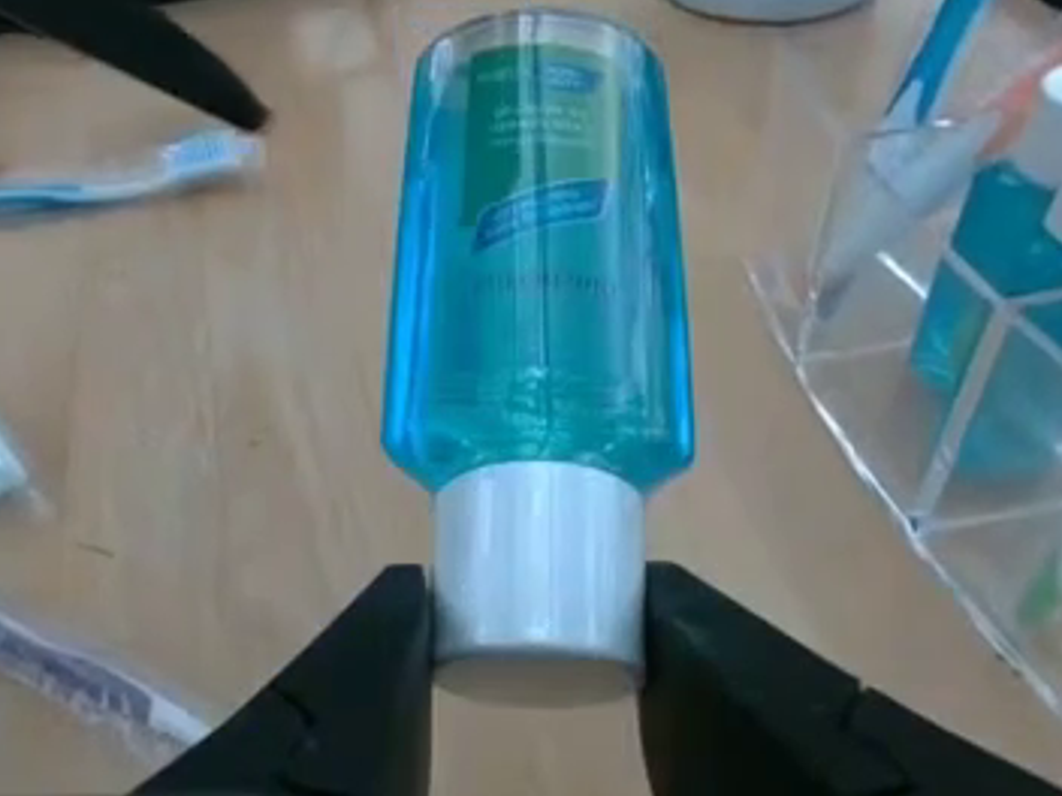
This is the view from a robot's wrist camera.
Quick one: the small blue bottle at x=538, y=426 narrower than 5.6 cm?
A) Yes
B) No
A) Yes
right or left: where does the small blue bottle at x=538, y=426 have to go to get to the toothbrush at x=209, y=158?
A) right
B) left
B) left
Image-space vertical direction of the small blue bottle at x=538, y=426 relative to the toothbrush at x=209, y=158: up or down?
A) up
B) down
B) down
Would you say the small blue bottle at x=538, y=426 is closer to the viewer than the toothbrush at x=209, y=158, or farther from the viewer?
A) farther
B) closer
B) closer
